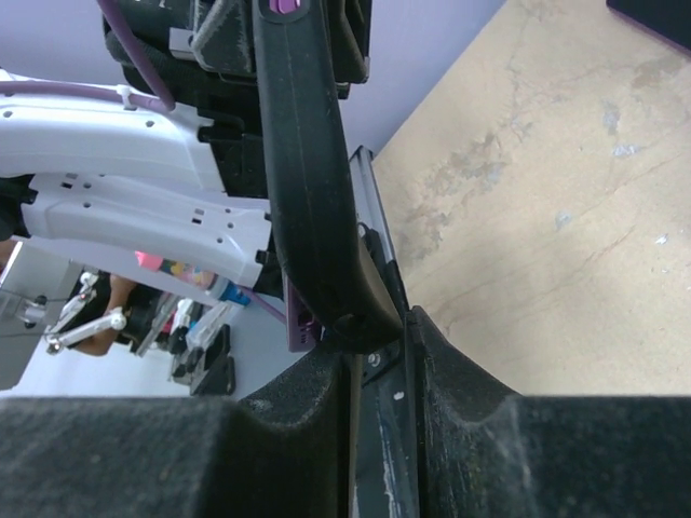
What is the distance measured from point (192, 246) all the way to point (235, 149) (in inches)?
6.08

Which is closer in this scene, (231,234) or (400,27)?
(231,234)

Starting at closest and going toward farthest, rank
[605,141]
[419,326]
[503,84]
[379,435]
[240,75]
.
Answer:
[419,326], [240,75], [605,141], [379,435], [503,84]

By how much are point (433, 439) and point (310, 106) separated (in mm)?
60

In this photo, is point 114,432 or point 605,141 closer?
point 114,432

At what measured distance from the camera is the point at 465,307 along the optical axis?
1.383 ft

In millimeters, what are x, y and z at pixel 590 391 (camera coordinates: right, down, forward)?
(161, 87, 292)

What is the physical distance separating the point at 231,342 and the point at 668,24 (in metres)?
0.79

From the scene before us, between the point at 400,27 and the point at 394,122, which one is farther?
the point at 394,122

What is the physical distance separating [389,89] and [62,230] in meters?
0.44

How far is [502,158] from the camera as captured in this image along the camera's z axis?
0.46 meters

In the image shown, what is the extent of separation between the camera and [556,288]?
0.35 meters

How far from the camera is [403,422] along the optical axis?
427 mm

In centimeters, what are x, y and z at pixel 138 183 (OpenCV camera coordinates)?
(-18.1, -6.6, 43.3)

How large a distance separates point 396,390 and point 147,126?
0.31 metres

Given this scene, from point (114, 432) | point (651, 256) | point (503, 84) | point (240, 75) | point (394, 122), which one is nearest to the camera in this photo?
point (114, 432)

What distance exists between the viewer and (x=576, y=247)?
0.34 metres

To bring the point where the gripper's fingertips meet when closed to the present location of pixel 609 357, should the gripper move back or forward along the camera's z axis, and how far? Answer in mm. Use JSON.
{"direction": "forward", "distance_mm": 141}

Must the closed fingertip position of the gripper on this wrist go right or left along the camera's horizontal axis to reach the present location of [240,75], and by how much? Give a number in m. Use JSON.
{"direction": "left", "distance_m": 0.054}

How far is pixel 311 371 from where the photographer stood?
9.2 centimetres

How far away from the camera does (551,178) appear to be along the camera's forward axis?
392mm

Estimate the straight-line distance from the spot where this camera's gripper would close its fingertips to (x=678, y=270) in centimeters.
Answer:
23.2

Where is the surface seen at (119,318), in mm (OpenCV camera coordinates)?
(-775, 208, 1686)

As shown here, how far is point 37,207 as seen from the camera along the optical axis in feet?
1.29

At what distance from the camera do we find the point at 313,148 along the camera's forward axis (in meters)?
0.08

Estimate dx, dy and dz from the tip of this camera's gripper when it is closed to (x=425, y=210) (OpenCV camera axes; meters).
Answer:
(0.080, -0.073, 0.385)

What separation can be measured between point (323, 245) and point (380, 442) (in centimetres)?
39.7
